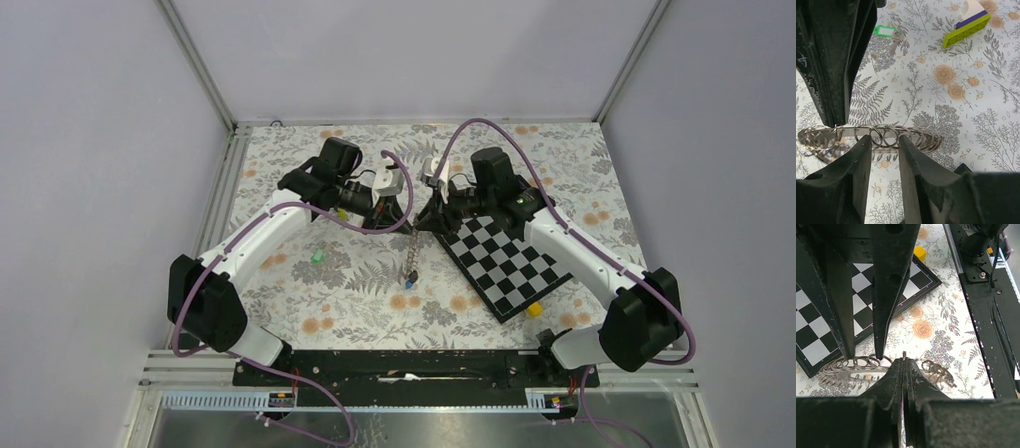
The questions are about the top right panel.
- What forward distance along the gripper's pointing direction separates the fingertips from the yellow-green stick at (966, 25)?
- Something like 11.1 in.
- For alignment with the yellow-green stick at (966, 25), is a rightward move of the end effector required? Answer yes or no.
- Yes.
